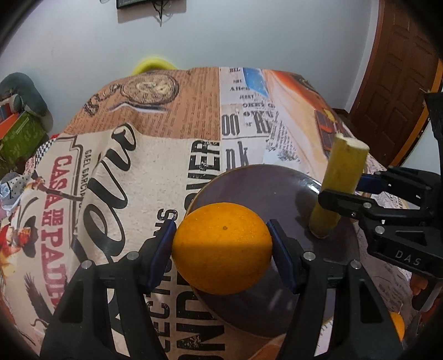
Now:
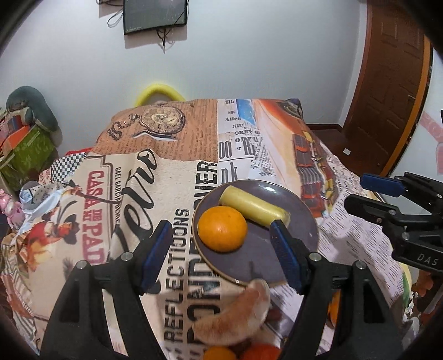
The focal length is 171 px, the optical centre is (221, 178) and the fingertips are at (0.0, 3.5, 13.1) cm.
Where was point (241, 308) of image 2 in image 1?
out of view
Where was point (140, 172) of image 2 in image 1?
[110, 155]
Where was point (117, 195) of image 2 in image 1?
[82, 189]
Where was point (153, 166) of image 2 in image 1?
[131, 147]
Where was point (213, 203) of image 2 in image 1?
[213, 199]
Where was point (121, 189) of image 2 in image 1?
[88, 179]
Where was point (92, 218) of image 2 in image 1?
[51, 221]
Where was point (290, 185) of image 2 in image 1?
[318, 174]
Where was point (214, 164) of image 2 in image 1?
[215, 143]
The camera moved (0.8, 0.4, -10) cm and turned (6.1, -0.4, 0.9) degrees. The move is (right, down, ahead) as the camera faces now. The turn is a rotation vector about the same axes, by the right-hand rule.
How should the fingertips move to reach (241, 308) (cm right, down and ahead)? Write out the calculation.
In image 1: out of view, so can't triangulate
Estimated depth ≈ 14.7 cm
Right of the camera ≈ 2.2 cm
Down from the camera ≈ 14.4 cm
Offset = (right, down, depth) - fingertips = (2.2, 14.4, 14.7) - (0.0, 3.5, 13.1) = (2.2, 10.9, 1.6) cm
Between the fingers? no
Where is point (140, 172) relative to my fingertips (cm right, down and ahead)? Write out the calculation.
In image 1: (110, 155)
Lens distortion: too large to triangulate
Estimated depth ≈ 28.6 cm
Right of the camera ≈ -14.9 cm
Down from the camera ≈ -1.1 cm
Offset = (right, down, depth) - fingertips = (-14.9, -1.1, 28.6) - (0.0, 3.5, 13.1) = (-14.9, -4.6, 15.5) cm
Between the fingers? no
